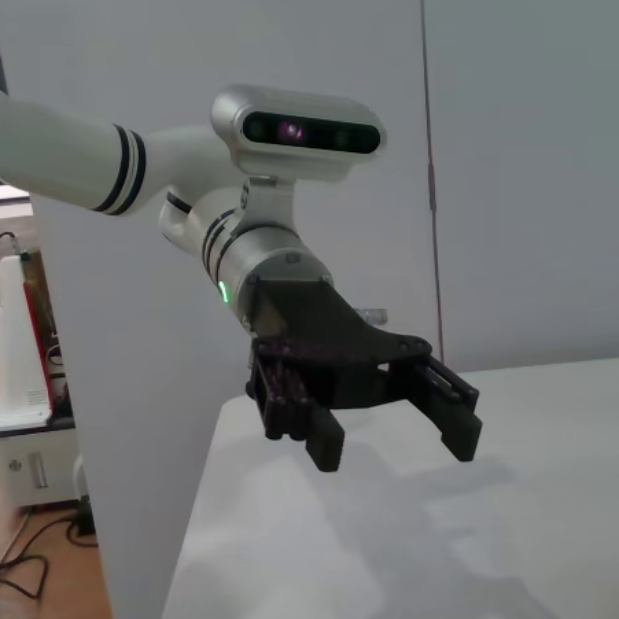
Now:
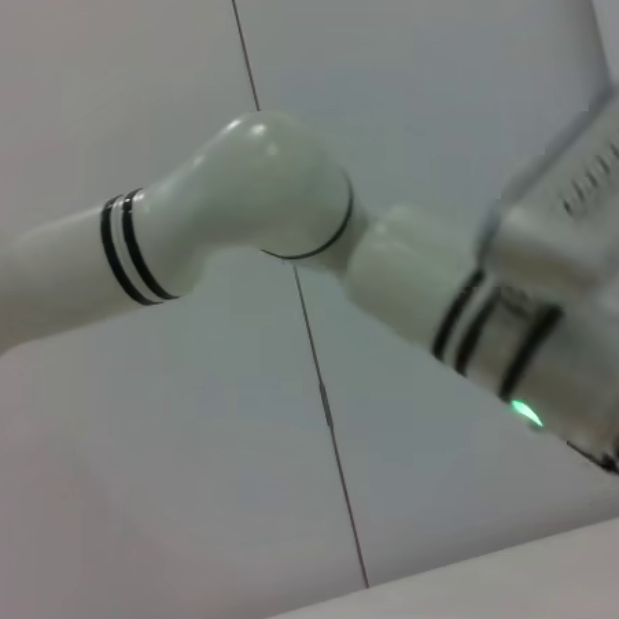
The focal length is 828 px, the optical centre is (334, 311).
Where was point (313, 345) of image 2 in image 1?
[427, 119]
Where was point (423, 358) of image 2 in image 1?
[543, 150]
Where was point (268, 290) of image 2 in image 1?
[388, 50]
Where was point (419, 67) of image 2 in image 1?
out of view
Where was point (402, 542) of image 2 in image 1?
[484, 333]
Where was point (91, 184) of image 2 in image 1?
out of view
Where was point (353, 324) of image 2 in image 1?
[474, 102]
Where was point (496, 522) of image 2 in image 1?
[584, 329]
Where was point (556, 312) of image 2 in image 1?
moved
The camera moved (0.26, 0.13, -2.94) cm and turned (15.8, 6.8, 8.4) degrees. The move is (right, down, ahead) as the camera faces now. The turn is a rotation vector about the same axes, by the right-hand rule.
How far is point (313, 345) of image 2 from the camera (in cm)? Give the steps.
In image 1: (427, 119)
Lens distortion: small
Corrected for the turn = (427, 119) rotated by (-15.8, -6.8, -8.4) degrees = (315, 347)
Parallax in x = 315 - 313 = 2 px, too small to triangulate
Depth by eye ≈ 82.3 cm
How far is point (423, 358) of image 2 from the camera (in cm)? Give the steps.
In image 1: (543, 150)
Lens distortion: small
Corrected for the turn = (543, 150) rotated by (-15.8, -6.8, -8.4) degrees = (430, 360)
Parallax in x = 430 - 423 = 7 px, too small to triangulate
Depth by eye ≈ 83.7 cm
